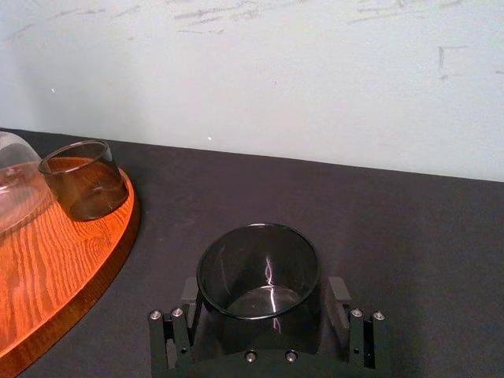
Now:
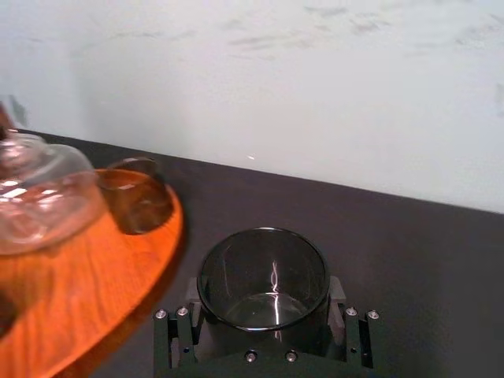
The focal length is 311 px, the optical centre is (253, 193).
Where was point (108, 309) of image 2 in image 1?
[53, 297]
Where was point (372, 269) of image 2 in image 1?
[327, 237]
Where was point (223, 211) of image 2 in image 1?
[179, 192]
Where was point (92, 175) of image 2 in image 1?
[37, 162]
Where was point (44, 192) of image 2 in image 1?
out of view
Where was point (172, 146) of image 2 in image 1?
[128, 131]
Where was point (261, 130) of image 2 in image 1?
[216, 108]
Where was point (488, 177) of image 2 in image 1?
[436, 142]
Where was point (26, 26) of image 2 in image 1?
out of view
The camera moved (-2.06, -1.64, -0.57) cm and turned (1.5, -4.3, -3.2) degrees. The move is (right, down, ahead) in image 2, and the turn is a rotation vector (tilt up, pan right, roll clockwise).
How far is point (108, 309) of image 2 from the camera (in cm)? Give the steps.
Match in image 1: (53, 297)
Lens distortion: small
Without the rotation = (53, 297) rotated by (-1.5, 4.3, 3.2) degrees = (78, 291)
Parallax in x = 78 - 108 = -30 px
Pixels from centre = 78 - 253 = -175 px
Depth = (focal length * move right - pixels from centre * move ahead) / parallax = (311 * (-2.06) - (-175) * (-0.57)) / (-30) = (-640.66 - 99.75) / (-30) = -740.41 / (-30) = 24.7 cm
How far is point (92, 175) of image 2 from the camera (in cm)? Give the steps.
Match in image 1: (37, 162)
Lens distortion: small
Without the rotation = (37, 162) rotated by (-1.5, 4.3, 3.2) degrees = (72, 161)
Parallax in x = 72 - 92 = -20 px
Pixels from centre = 72 - 253 = -181 px
Depth = (focal length * move right - pixels from centre * move ahead) / parallax = (311 * (-2.06) - (-181) * (-0.57)) / (-20) = (-640.66 - 103.17) / (-20) = -743.83 / (-20) = 37.2 cm
